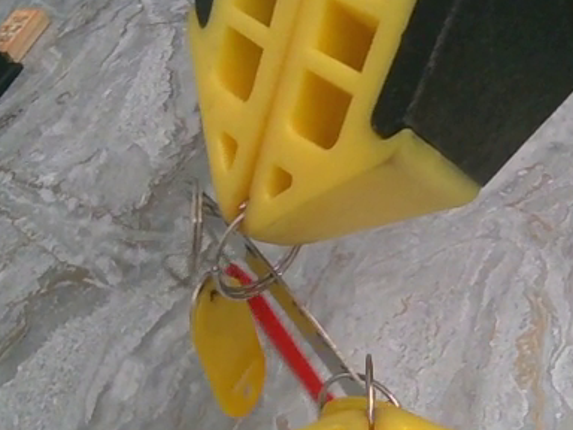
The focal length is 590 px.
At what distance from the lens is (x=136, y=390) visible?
31.1 cm

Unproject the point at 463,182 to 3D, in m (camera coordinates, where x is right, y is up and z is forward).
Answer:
(0.030, 0.006, 0.098)

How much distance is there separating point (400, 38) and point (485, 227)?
268 millimetres

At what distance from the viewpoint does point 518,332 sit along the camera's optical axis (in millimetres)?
281

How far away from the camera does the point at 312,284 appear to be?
12.83 inches

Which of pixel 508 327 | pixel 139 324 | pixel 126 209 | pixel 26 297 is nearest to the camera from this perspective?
pixel 508 327

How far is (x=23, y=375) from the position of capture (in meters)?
0.333

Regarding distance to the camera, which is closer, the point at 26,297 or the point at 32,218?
the point at 26,297

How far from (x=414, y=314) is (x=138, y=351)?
0.490ft

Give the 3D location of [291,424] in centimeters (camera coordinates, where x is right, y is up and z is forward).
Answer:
(0.3, -10.0, 28.0)

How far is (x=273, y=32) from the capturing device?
92 millimetres

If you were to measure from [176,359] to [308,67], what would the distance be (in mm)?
256

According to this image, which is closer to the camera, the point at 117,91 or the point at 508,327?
the point at 508,327

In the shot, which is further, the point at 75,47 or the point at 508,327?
the point at 75,47

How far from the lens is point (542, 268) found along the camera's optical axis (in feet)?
0.983

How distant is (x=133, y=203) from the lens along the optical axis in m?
0.395

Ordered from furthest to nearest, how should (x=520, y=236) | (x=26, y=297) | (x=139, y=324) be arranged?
(x=26, y=297) > (x=139, y=324) > (x=520, y=236)

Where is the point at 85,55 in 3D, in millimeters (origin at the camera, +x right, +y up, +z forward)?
(-166, 133, 515)

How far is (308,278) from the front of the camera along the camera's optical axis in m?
0.329

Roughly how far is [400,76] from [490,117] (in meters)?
0.022

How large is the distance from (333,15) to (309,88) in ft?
0.038

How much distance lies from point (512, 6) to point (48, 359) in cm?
32.2

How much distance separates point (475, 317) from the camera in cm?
29.2
